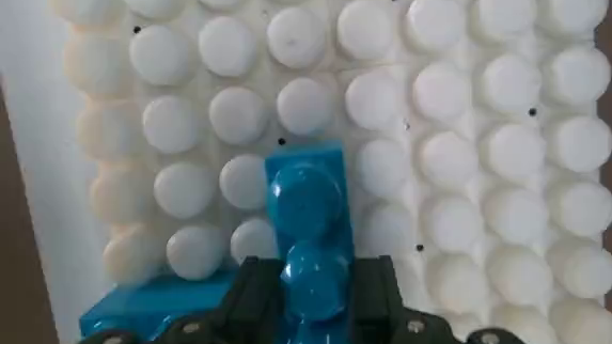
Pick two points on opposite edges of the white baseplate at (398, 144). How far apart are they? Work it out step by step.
True size ~ 24.5 cm
Edges: (81, 144), (611, 144)
Size in the image = 611 - 81 = 530 px
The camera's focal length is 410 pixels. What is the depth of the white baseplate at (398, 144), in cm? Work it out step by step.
Distance from the camera = focal length * true size / size in the image = 410 * 24.5 / 530 = 19.0 cm
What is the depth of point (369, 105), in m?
0.189
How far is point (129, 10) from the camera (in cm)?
18.8
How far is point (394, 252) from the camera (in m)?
0.197
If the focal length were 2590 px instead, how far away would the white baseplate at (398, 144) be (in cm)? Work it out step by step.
Distance from the camera = focal length * true size / size in the image = 2590 * 24.5 / 530 = 119.7 cm
